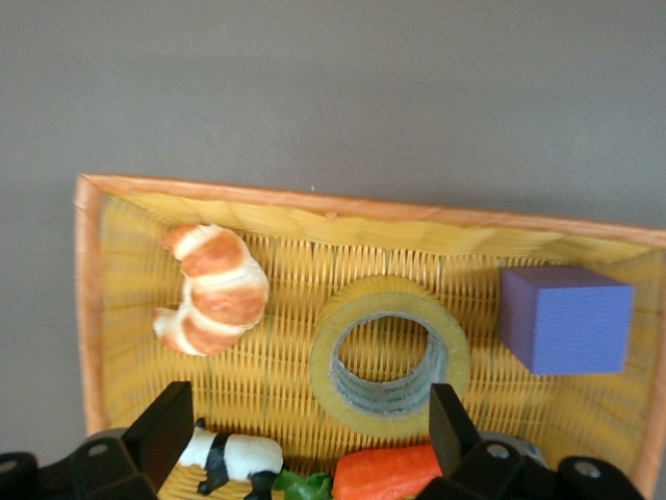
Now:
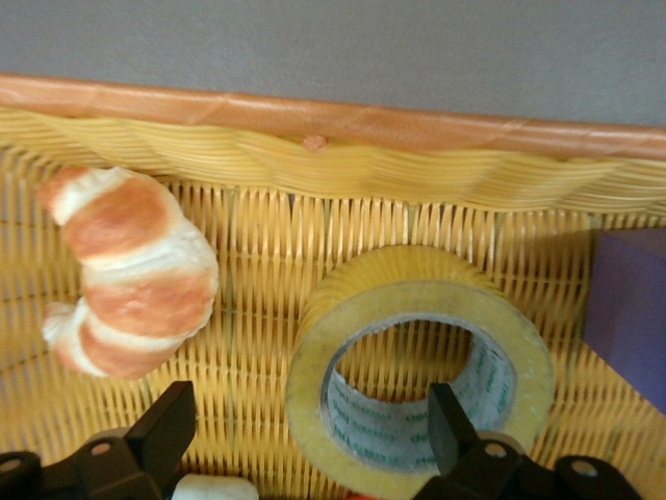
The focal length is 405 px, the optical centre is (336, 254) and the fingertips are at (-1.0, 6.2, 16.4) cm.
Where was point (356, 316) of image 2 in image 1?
[353, 313]
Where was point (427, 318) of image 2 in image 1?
[393, 314]
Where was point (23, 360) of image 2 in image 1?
[136, 345]
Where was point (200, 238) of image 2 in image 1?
[259, 267]
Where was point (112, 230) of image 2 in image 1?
[214, 261]
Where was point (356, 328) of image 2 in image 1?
[353, 320]
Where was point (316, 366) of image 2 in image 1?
[328, 344]
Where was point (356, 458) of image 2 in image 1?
[351, 406]
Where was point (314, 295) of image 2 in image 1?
[326, 305]
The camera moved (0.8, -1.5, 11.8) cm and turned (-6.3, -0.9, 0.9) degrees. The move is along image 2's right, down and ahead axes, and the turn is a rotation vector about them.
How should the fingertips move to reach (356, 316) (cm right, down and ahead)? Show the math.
Same point in image 1: (353, 313)
Lens distortion: small
With the camera's turn undone = (353, 313) rotated by (6.3, 0.9, -0.9) degrees = (360, 268)
Disparity in y = 268 - 316 = -48 px
Pixels from centre = 268 - 254 = 14 px
Depth = (focal length * move down - pixels from centre * move ahead) / disparity = (405 * (-1.5) - 14 * 11.8) / (-48) = (-607.5 - 165.2) / (-48) = -772.7 / (-48) = 16.1 cm
Right of the camera = (x - centre x) * depth / focal length = (356 - 336) * 16.1 / 405 = 0.8 cm
Down from the camera = (y - centre y) * depth / focal length = (316 - 254) * 16.1 / 405 = 2.5 cm
Offset = (right, down, depth) - fingertips = (0.8, 2.5, 16.1) - (-1.0, 6.2, 16.4) = (1.8, -3.7, -0.3) cm
Would the fingertips close on that exact spot? no
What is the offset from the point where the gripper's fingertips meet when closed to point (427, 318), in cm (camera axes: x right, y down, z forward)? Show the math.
Same point in image 1: (393, 314)
Lens distortion: small
With the camera's turn undone = (393, 314) rotated by (6.3, 0.9, -0.9) degrees = (399, 268)
Disparity in y = 268 - 318 = -50 px
Pixels from centre = 268 - 254 = 14 px
Depth = (focal length * move down - pixels from centre * move ahead) / disparity = (405 * (-1.5) - 14 * 11.8) / (-50) = (-607.5 - 165.2) / (-50) = -772.7 / (-50) = 15.5 cm
Right of the camera = (x - centre x) * depth / focal length = (427 - 336) * 15.5 / 405 = 3.5 cm
Down from the camera = (y - centre y) * depth / focal length = (318 - 254) * 15.5 / 405 = 2.4 cm
Offset = (right, down, depth) - fingertips = (3.5, 2.4, 15.5) - (-1.0, 6.2, 16.4) = (4.5, -3.8, -0.9) cm
Would the fingertips close on that exact spot? no
